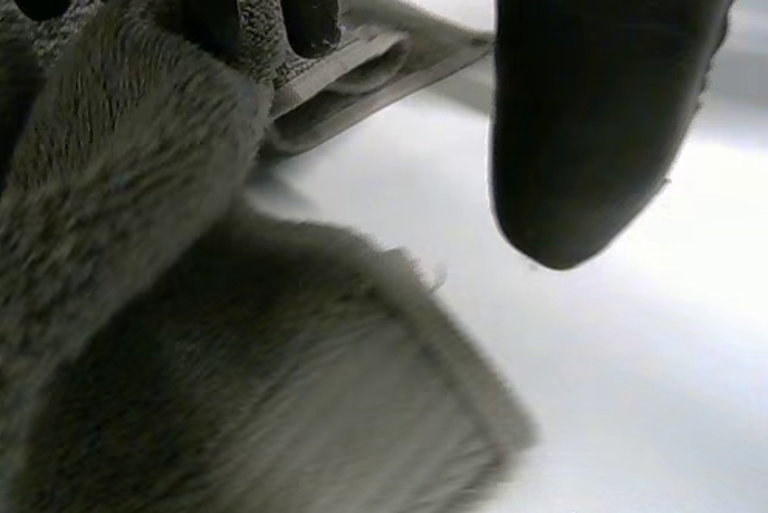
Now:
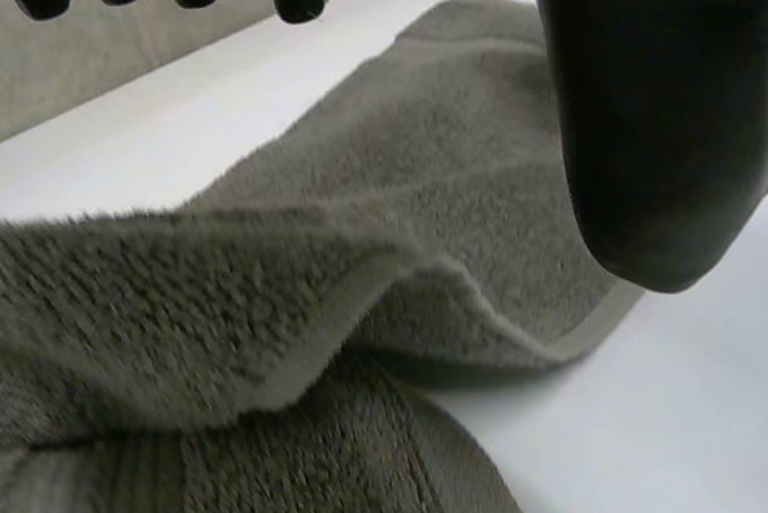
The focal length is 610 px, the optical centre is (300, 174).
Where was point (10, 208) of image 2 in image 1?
out of view
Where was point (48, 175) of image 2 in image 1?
out of view
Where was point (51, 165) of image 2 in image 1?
out of view
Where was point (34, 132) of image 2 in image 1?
out of view
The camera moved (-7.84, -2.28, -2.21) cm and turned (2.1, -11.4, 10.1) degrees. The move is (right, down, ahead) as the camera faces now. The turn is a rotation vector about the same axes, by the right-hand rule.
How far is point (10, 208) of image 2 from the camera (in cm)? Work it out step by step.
Same point in image 1: out of view, so can't triangulate
Depth by eye ≈ 51.3 cm
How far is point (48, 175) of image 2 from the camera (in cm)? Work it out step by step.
Same point in image 1: out of view, so can't triangulate
Depth by eye ≈ 55.1 cm
